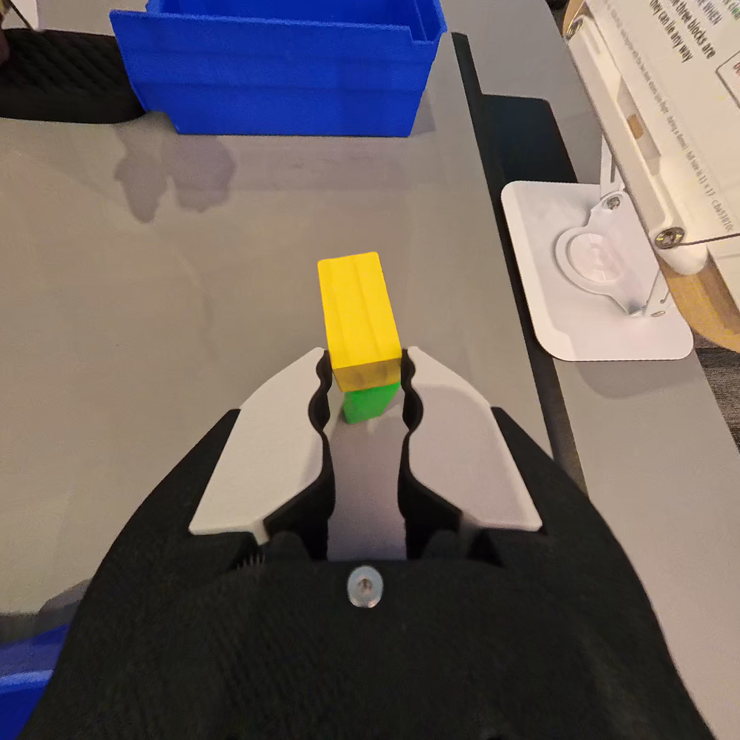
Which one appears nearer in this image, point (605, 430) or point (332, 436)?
point (332, 436)

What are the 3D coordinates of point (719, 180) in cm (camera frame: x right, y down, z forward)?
(18.0, -9.8, 16.0)

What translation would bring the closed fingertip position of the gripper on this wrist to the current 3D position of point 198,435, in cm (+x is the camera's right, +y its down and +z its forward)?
(-13.2, 5.8, 9.6)

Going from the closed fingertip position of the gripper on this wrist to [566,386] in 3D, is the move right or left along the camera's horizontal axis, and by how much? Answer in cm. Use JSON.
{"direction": "right", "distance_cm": 18.3}

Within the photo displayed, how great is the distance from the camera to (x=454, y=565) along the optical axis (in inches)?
2.08

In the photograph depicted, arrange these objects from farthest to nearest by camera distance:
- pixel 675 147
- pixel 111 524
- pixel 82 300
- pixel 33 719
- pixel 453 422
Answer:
pixel 82 300
pixel 111 524
pixel 675 147
pixel 453 422
pixel 33 719

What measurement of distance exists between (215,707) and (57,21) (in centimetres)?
69.7

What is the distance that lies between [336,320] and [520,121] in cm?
46.1

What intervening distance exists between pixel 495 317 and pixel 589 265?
0.396 ft

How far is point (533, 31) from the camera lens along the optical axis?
19.17 inches

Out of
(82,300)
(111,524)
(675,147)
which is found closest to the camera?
(675,147)

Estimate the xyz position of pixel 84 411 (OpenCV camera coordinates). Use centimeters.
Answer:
(-22.0, 3.2, 23.9)

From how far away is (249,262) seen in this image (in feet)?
0.98

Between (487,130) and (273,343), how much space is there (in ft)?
1.27

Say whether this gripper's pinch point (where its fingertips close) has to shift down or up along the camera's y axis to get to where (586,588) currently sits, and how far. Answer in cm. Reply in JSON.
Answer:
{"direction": "down", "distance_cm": 4.4}

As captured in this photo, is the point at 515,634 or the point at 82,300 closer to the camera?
the point at 515,634

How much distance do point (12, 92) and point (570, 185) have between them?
0.61 metres

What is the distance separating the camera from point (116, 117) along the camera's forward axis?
33.8cm

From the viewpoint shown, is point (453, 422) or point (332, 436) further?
point (332, 436)

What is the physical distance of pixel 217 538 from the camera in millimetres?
61

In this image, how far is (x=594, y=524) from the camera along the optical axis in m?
0.06

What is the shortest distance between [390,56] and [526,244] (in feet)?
0.73

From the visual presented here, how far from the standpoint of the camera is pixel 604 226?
1.142 feet

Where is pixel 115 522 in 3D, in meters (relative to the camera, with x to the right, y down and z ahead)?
(-0.178, 0.107, 0.217)

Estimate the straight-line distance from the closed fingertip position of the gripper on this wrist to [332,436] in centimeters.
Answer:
12.5

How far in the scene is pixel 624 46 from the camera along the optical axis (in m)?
0.21

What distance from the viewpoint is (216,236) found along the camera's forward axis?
0.998ft
